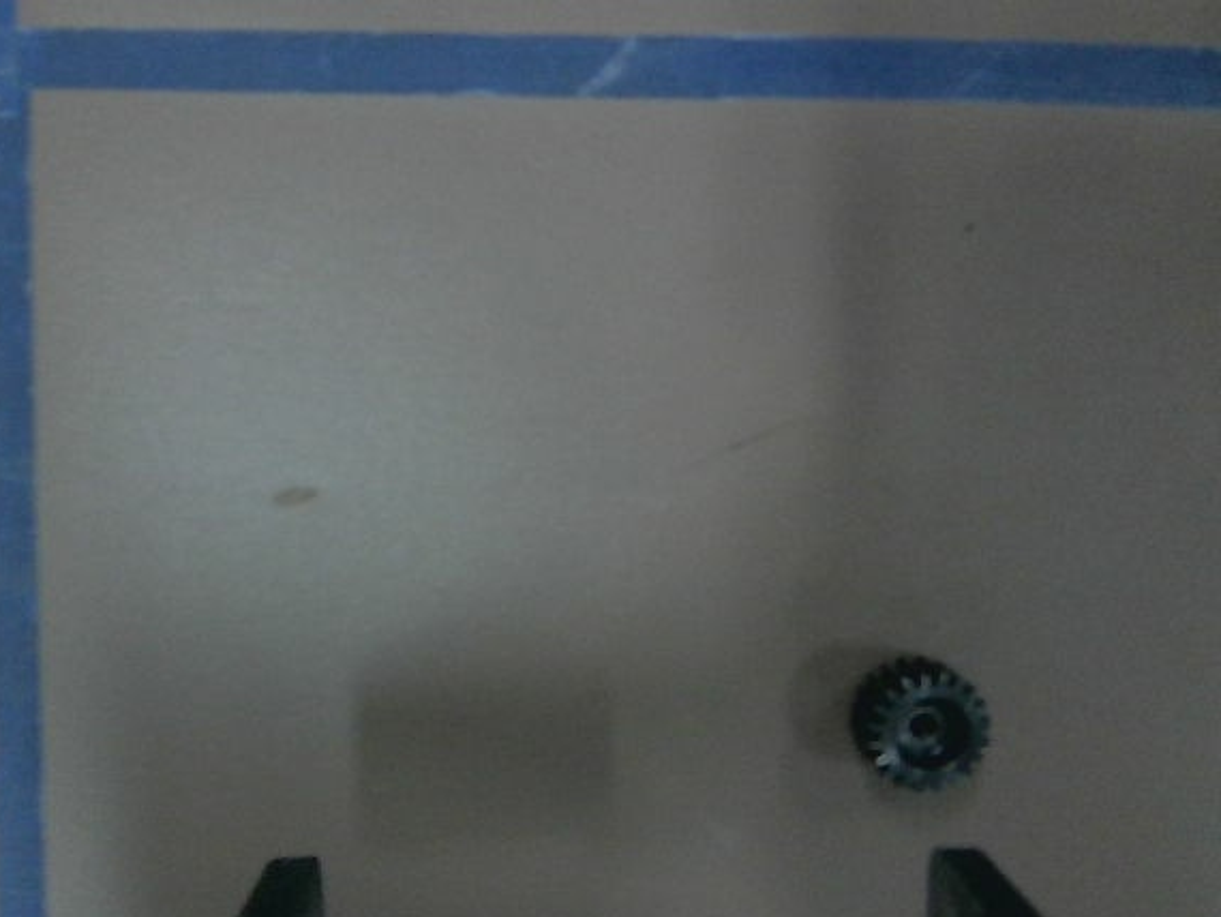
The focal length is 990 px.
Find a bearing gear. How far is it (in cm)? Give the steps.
Location: (917, 716)
Endpoints: (860, 690), (979, 758)
Apparent span = √((979 - 860)² + (758 - 690)²) = 137 px
Real span ≈ 2.3 cm
Distance = focal length × real span / apparent span = 990 × 2.3 / 137 = 16.6 cm
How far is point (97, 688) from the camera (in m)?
0.182
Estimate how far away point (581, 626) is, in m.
0.181
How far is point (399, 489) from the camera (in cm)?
17.7
